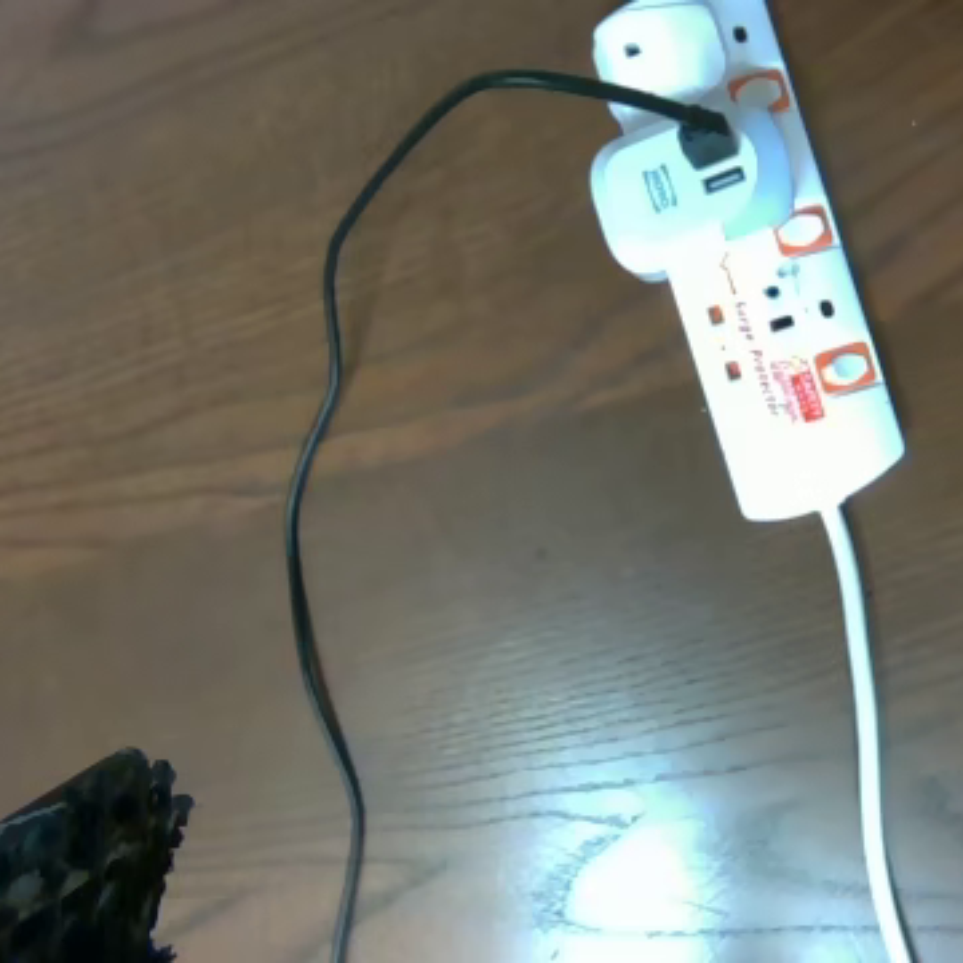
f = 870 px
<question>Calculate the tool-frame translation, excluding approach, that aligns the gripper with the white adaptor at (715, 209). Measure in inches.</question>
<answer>1.9 in to the right; 1.2 in up</answer>
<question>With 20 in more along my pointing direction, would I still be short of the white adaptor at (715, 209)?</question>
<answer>no</answer>
